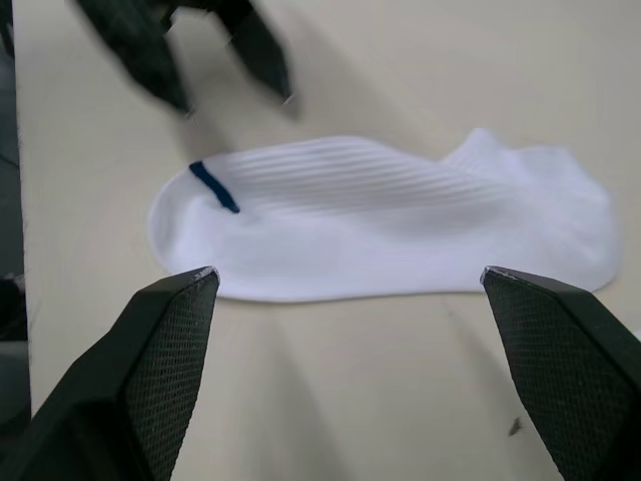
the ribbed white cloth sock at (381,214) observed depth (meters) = 0.198
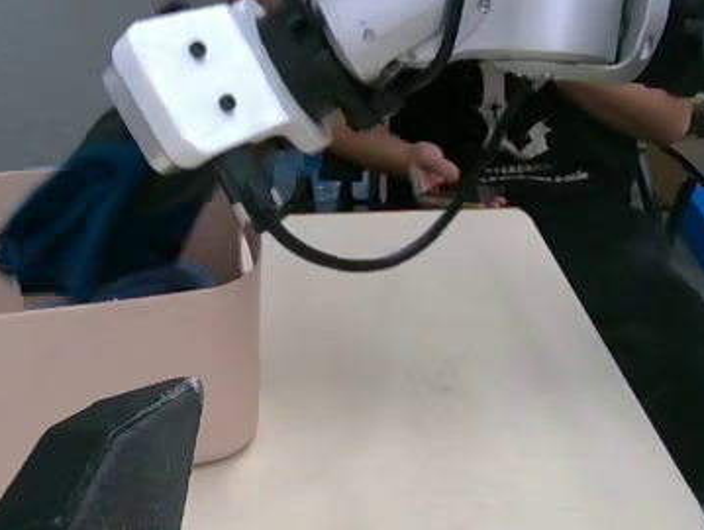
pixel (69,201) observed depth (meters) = 0.337
